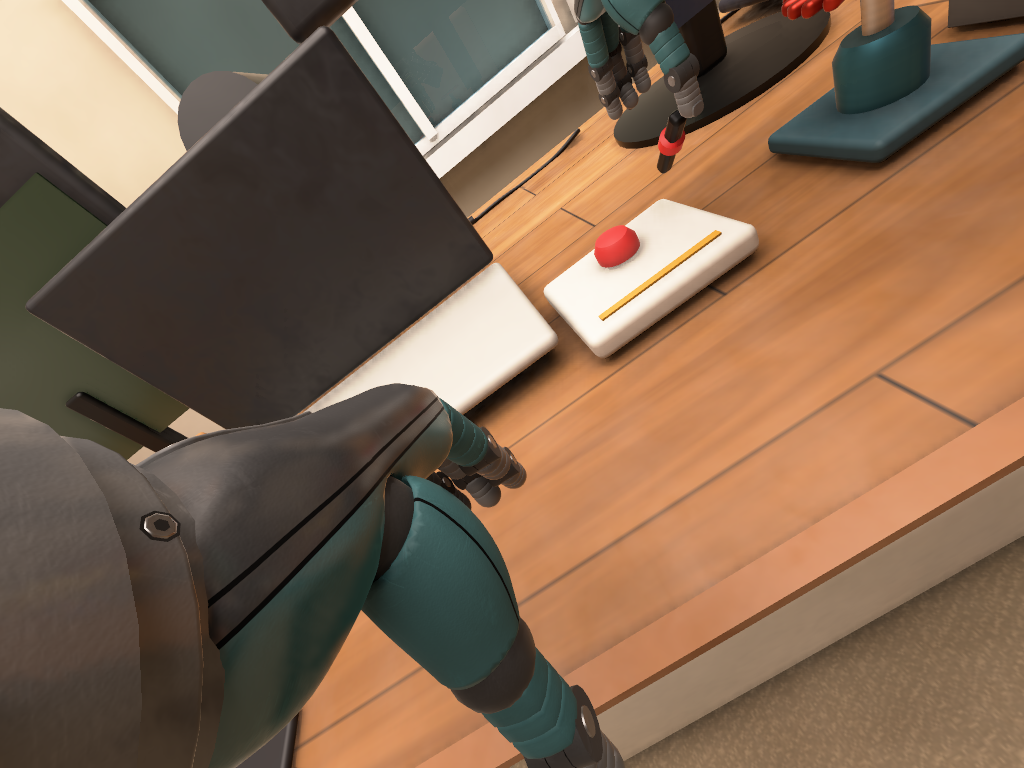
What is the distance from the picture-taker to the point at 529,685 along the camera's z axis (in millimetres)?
99

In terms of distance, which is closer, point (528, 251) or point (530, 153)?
point (528, 251)

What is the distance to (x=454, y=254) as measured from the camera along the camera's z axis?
505 mm

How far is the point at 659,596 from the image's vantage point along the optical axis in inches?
8.37

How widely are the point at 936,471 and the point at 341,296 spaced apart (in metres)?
0.519

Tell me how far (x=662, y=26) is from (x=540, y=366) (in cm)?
25.9

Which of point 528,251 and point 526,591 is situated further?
point 528,251

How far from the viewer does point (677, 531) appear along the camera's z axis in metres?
0.228

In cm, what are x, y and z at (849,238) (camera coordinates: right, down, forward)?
(23.3, -10.0, 28.8)

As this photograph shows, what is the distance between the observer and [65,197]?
433 millimetres

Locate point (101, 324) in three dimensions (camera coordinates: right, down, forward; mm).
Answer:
(-440, -64, 448)

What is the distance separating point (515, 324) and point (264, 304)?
30.1cm

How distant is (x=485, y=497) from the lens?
0.212 m

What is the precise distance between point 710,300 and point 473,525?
299 millimetres

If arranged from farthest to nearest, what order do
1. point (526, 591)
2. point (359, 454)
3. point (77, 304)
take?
point (77, 304), point (526, 591), point (359, 454)

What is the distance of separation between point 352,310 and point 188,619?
19.88 inches

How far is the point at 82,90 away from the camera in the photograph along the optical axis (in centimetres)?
101.1

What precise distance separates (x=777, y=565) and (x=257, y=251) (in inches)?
20.59

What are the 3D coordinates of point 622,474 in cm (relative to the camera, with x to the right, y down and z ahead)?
(7.1, 5.8, 27.0)

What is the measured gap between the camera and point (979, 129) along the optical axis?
0.285 m

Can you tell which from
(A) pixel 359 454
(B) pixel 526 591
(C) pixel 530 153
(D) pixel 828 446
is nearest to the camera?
(A) pixel 359 454

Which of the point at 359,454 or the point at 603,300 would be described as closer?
the point at 359,454

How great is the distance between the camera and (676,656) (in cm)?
18.9
